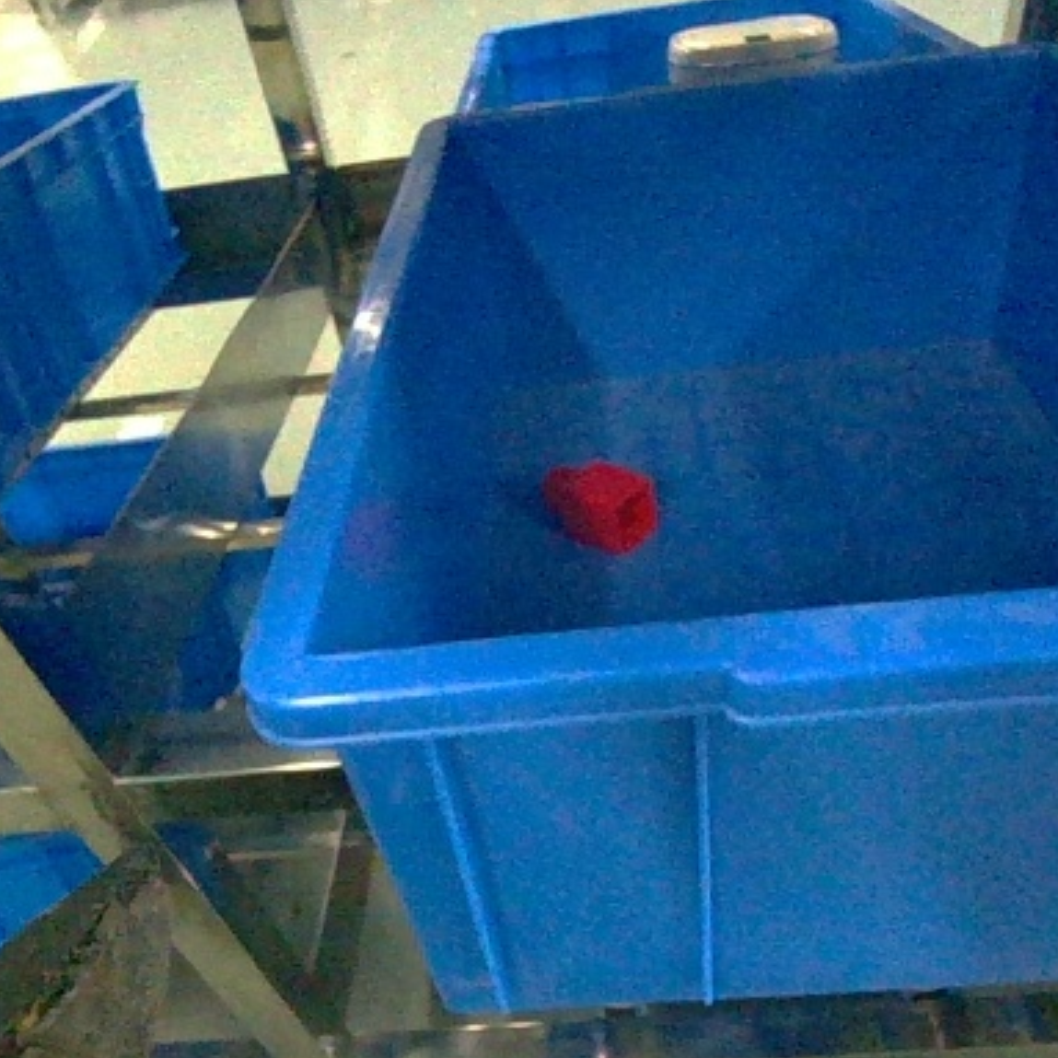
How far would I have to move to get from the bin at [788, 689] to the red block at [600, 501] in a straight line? roughly 0.329 m
